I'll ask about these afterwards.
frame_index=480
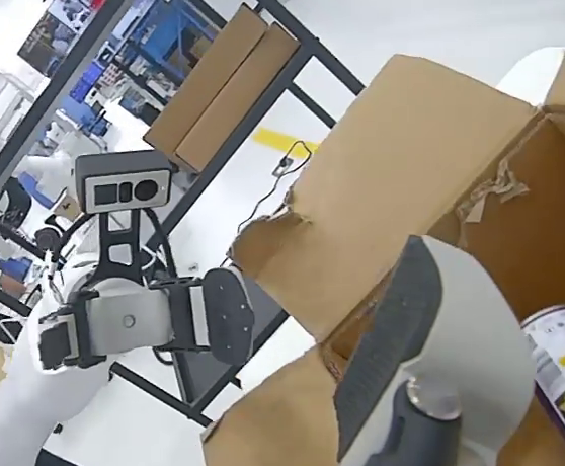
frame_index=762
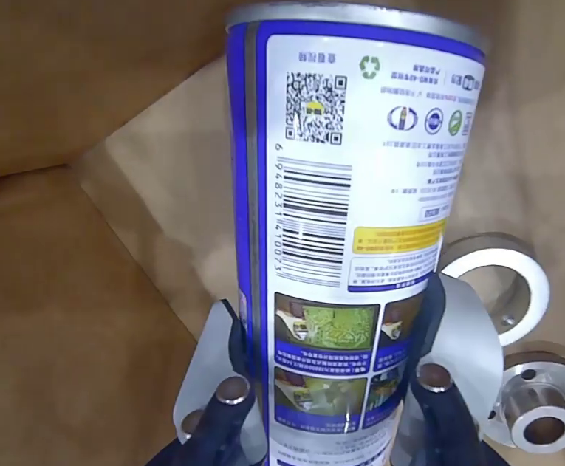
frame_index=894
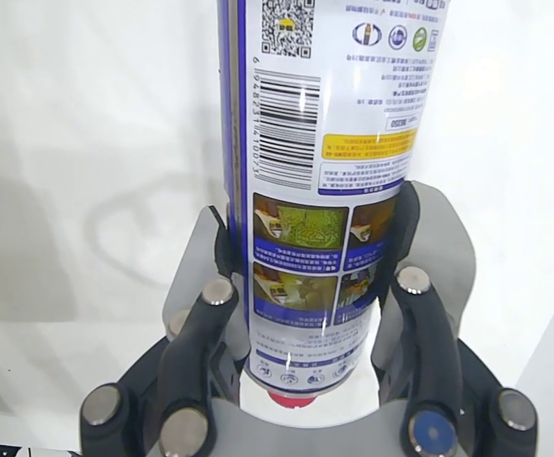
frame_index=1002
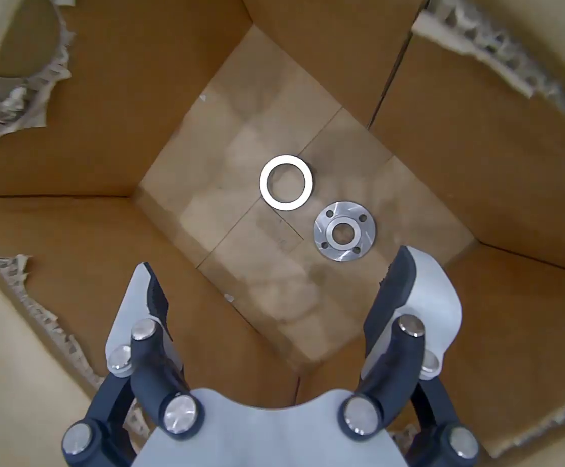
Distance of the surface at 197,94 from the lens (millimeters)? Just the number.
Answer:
239
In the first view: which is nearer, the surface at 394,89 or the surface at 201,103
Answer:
surface at 394,89
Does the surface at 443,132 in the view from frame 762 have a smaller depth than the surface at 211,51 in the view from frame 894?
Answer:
yes
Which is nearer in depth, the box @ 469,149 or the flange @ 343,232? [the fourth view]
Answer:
box
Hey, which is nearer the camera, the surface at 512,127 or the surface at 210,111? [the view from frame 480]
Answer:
surface at 512,127
